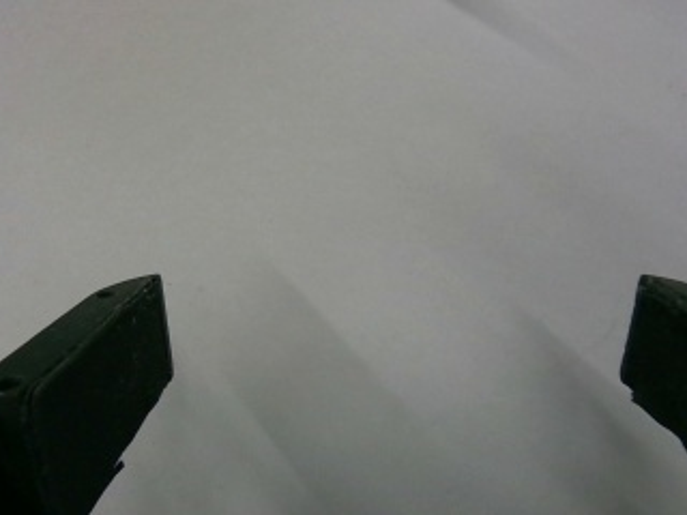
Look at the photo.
what is distance of pixel (262, 443) to the camera
Approx. 4.3 inches.
Work out how far pixel (615, 78) is from pixel (666, 125).
Approx. 0.9 inches.
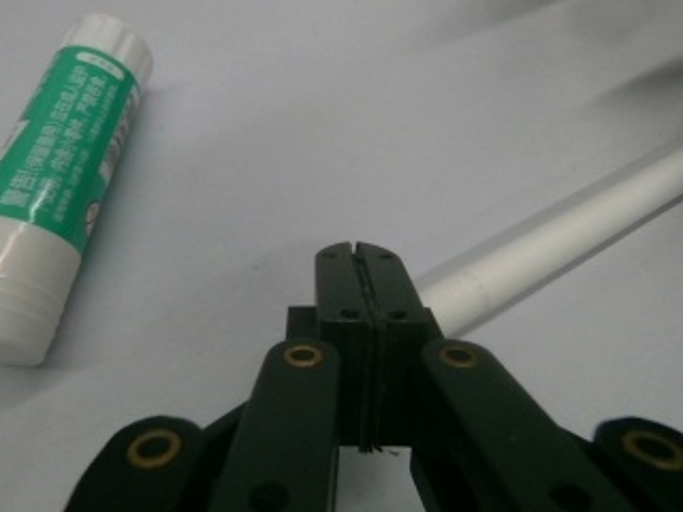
what is distance of pixel (410, 240) to the camera
Approx. 5.3 inches.
Work out how far pixel (3, 318) is from pixel (346, 152).
Approx. 4.0 inches.
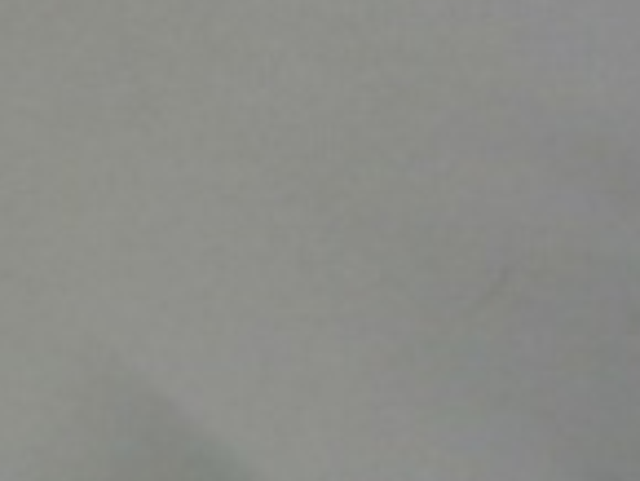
what is distance of pixel (430, 165) to the camera
Approx. 6.3 inches.
Work out how far pixel (430, 165) is from pixel (598, 174).
Approx. 1.0 inches.
